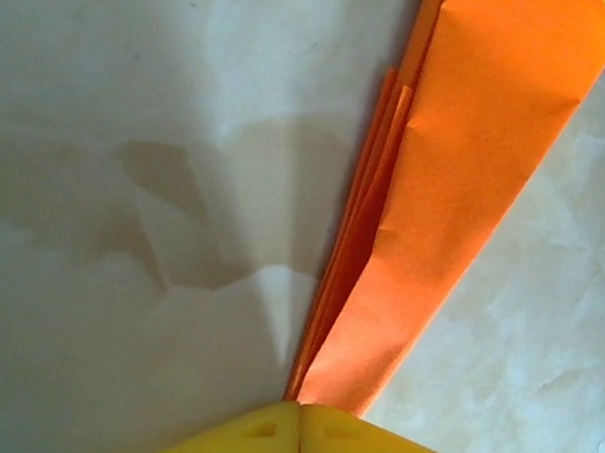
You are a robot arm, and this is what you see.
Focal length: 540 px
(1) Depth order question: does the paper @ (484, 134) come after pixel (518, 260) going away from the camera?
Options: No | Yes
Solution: No
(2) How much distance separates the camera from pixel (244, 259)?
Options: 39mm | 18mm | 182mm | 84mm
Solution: 84mm
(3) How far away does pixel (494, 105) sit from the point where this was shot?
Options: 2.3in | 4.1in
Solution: 4.1in
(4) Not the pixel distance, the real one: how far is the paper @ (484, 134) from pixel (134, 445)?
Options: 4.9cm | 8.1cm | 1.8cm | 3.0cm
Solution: 8.1cm
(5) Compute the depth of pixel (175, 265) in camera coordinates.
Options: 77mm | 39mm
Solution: 77mm
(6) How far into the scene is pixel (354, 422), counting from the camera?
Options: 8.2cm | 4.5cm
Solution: 8.2cm
